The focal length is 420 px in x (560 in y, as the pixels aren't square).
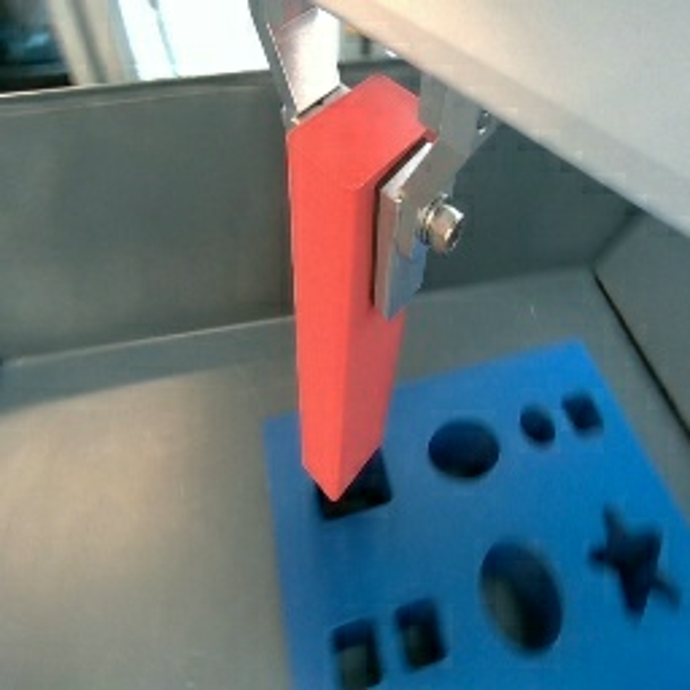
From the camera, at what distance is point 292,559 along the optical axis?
0.227 metres

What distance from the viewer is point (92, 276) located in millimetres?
328

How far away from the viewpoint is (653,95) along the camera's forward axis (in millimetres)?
60

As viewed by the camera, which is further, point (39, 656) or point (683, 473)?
point (683, 473)

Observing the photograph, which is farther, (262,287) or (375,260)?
(262,287)

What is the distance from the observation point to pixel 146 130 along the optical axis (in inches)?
11.35

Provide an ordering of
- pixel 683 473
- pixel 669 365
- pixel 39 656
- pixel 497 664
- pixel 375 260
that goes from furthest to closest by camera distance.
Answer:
pixel 669 365 → pixel 683 473 → pixel 39 656 → pixel 497 664 → pixel 375 260

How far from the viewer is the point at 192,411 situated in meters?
0.328

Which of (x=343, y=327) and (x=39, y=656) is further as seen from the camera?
(x=39, y=656)

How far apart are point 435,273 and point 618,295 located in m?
0.166

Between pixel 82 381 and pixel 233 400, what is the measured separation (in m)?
0.126

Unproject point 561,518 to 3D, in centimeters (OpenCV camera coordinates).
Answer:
(12.8, 7.5, 23.8)

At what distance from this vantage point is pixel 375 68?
302 mm

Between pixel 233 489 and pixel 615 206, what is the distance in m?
0.378

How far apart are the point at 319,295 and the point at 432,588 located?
14.8 cm

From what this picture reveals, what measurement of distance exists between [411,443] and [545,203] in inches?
8.73

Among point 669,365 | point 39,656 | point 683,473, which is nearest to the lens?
point 39,656

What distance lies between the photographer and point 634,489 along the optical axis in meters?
0.247

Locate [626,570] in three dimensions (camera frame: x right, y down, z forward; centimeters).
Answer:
(17.2, 10.0, 24.7)

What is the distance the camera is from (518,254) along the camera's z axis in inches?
15.28

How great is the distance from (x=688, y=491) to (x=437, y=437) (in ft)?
0.631

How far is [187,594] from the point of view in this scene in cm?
26.4

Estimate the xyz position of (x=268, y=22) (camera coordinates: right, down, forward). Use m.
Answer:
(-0.018, -0.062, 0.107)
